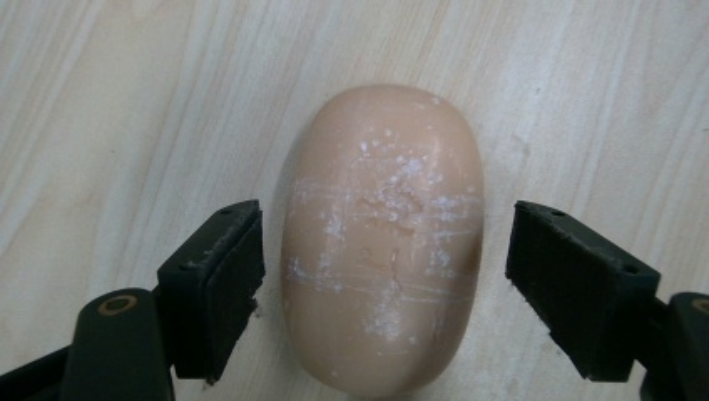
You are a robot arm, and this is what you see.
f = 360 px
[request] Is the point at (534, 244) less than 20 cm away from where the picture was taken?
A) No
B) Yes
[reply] B
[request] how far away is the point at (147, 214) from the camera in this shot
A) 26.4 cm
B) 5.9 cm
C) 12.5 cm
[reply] C
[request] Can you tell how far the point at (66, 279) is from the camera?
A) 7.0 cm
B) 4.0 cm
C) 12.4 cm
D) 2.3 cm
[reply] C
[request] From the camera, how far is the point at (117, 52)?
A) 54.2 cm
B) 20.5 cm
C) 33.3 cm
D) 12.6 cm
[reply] D
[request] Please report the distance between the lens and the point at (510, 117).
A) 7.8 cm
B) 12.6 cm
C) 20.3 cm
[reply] B
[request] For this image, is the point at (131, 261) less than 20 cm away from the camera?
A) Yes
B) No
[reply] A
